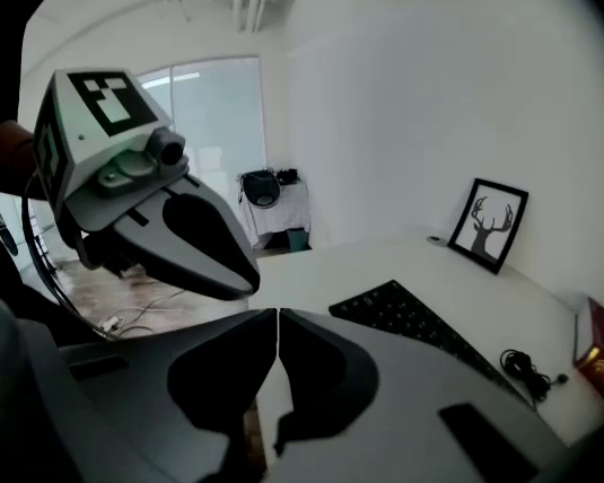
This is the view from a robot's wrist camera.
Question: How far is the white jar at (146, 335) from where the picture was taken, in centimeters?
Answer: I don't see the white jar anywhere in the frame.

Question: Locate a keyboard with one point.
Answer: (416, 322)

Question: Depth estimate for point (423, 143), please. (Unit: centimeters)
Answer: 46 cm.

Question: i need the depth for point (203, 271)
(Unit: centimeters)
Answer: 9 cm.

